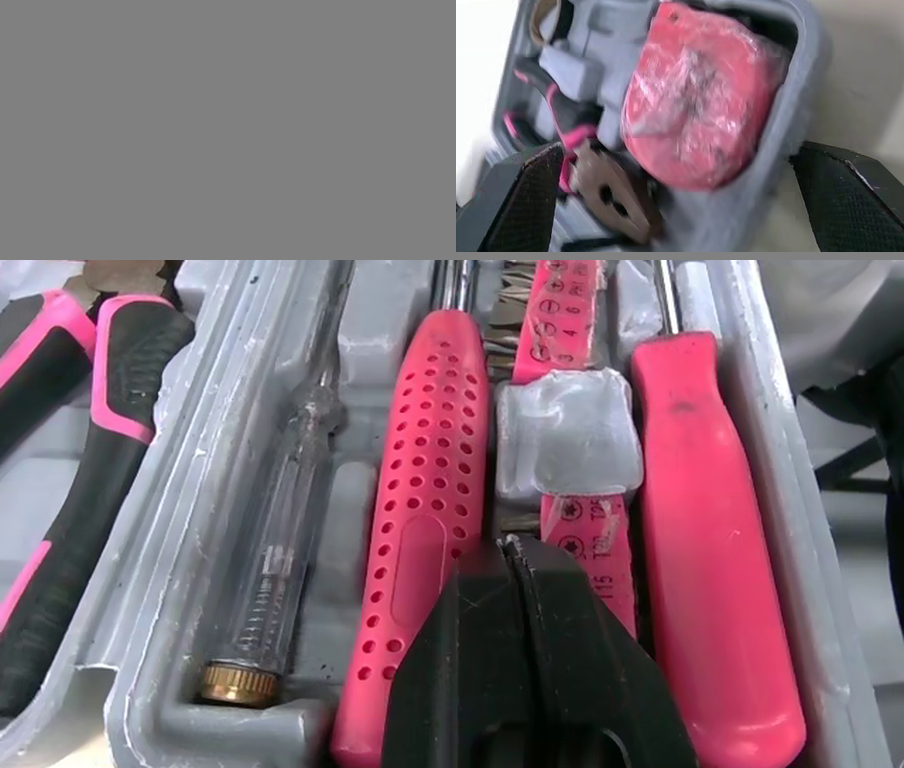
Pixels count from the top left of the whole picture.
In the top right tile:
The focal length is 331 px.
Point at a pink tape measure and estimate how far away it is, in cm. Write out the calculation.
Pixel: (697, 100)
Opposite edges: (668, 186), (729, 18)
Size in the image = sqrt((729 - 668)^2 + (186 - 18)^2) = 179 px
Physical size ≈ 5.2 cm
Distance from the camera = focal length * physical size / size in the image = 331 * 5.2 / 179 = 9.6 cm
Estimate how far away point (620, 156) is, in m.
0.140
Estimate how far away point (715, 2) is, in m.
0.102
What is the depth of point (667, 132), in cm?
10.2
